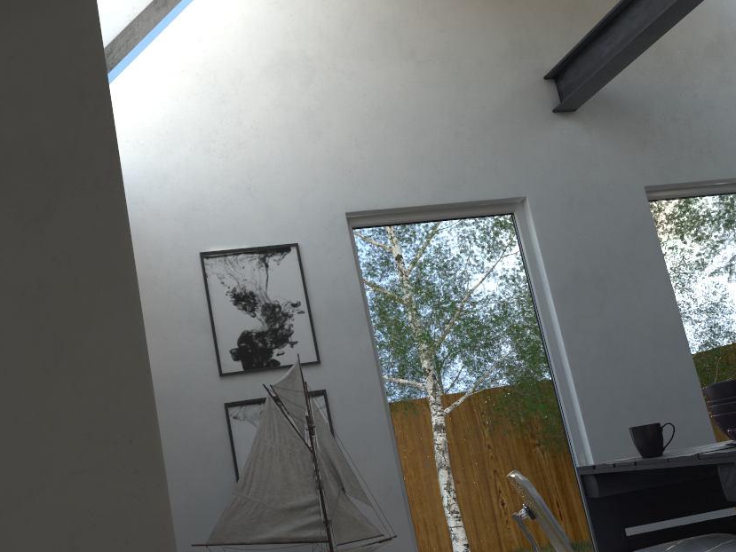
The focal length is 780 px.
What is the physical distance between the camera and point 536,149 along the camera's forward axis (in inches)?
168

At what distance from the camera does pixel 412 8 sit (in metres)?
4.29

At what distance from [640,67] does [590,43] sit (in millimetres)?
647

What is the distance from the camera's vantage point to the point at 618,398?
399 cm

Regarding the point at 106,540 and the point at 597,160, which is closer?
the point at 106,540

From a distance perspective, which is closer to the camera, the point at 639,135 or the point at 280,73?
the point at 280,73

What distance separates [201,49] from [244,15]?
0.31 meters

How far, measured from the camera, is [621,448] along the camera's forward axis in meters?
3.91

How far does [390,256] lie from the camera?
393 centimetres

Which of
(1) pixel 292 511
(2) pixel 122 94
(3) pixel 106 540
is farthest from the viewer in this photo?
(2) pixel 122 94

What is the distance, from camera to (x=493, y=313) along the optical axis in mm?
4011

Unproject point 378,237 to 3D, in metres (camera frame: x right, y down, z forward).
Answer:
(0.05, -0.19, 3.94)

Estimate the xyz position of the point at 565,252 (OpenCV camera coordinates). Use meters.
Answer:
(0.98, -0.11, 4.14)

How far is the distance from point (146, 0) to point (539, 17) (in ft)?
8.33

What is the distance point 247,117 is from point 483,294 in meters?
1.46

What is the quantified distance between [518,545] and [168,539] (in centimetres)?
259

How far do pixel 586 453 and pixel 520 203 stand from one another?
1295mm

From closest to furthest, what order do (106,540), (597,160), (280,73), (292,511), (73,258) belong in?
(106,540)
(73,258)
(292,511)
(280,73)
(597,160)

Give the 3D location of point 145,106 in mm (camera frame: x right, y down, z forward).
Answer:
(-1048, -809, 3646)

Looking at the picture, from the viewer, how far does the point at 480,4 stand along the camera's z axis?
444 centimetres

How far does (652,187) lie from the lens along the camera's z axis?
4.47 meters

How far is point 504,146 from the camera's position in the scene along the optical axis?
4212 mm
